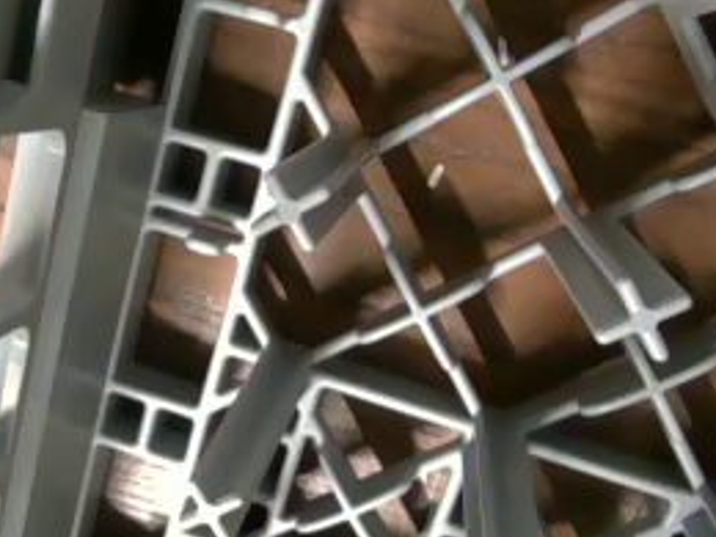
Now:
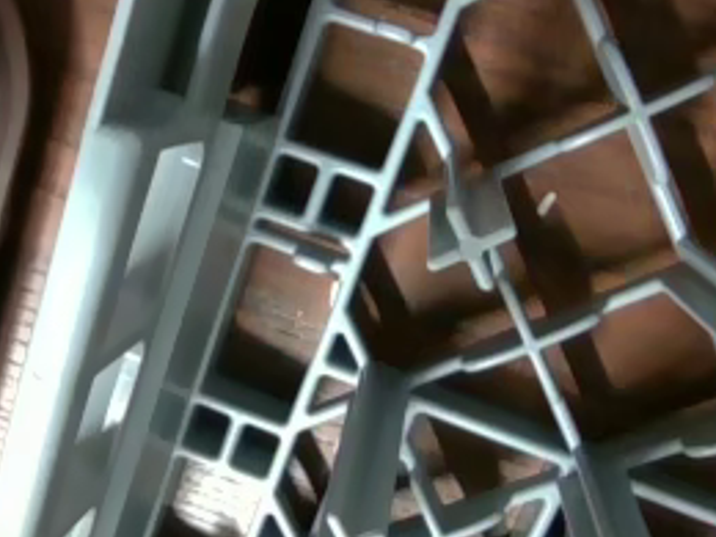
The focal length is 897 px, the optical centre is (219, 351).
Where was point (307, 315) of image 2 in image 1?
[216, 299]
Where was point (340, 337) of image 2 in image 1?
[241, 317]
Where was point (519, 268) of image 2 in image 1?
[413, 240]
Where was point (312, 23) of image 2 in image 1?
[188, 12]
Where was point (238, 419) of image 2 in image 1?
[152, 404]
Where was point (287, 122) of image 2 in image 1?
[173, 111]
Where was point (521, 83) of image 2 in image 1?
[402, 59]
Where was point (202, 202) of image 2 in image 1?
[72, 188]
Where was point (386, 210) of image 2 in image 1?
[272, 190]
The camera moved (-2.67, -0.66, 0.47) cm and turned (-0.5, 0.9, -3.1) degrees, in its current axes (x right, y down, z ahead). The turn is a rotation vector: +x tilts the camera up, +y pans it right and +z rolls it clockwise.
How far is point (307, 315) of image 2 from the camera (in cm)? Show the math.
Same point in image 1: (216, 299)
Lens distortion: small
With the camera's turn undone = (216, 299) rotated by (0.5, -0.9, 3.1) degrees = (205, 291)
Shift in x = 205 - 307 = -102 px
Pixels from centre = 205 - 219 = -14 px
Depth = (focal length * move right - pixels from centre * move ahead) / shift = (897 * (-2.67) - (-14) * 0.47) / (-102) = (-2394.99 - (-6.58)) / (-102) = -2388.41 / (-102) = 23.4 cm
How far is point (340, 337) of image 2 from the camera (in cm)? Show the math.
Same point in image 1: (241, 317)
Lens distortion: small
With the camera's turn undone = (241, 317) rotated by (0.5, -0.9, 3.1) degrees = (229, 310)
Shift in x = 229 - 340 = -111 px
Pixels from centre = 229 - 219 = 10 px
Depth = (focal length * move right - pixels from centre * move ahead) / shift = (897 * (-2.67) - 10 * 0.47) / (-111) = (-2394.99 - 4.7) / (-111) = -2399.69 / (-111) = 21.6 cm
